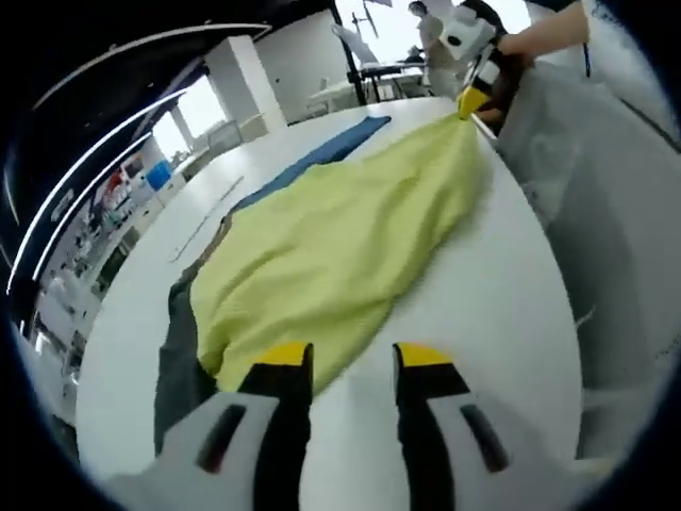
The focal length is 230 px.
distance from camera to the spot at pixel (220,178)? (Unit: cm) about 61 centimetres
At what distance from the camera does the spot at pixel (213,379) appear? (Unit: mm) about 160 millimetres
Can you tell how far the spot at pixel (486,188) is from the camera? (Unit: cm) about 23 centimetres
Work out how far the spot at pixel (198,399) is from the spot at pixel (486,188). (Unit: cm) about 39 centimetres
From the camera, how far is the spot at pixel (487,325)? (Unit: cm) about 13 centimetres
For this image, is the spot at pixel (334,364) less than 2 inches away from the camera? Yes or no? no
